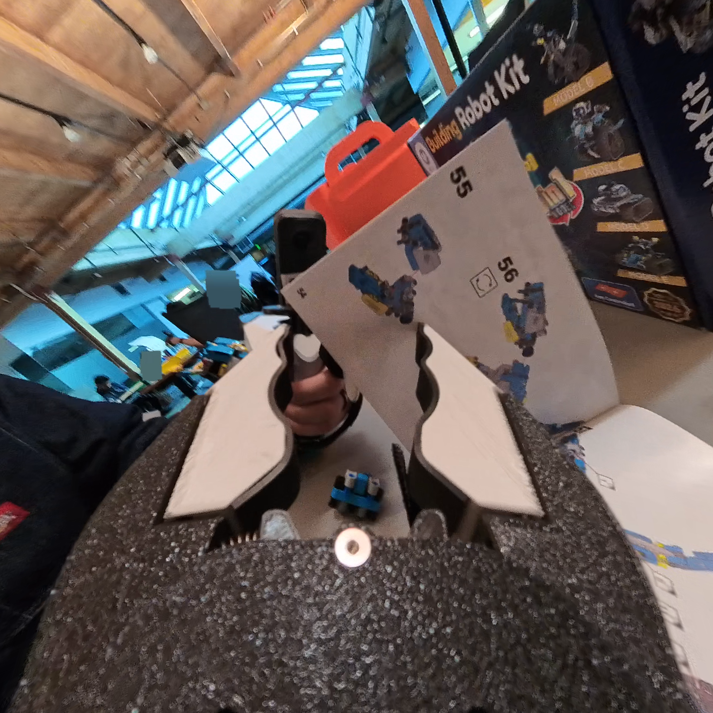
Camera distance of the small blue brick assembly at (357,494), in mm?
It's roughly 235 mm from the lens.
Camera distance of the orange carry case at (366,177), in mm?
It's roughly 641 mm from the lens.
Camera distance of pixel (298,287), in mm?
It's roughly 138 mm from the lens.
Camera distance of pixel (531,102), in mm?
It's roughly 193 mm from the lens.
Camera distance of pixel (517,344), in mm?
It's roughly 162 mm from the lens.
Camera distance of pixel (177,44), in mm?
It's roughly 3484 mm from the lens.
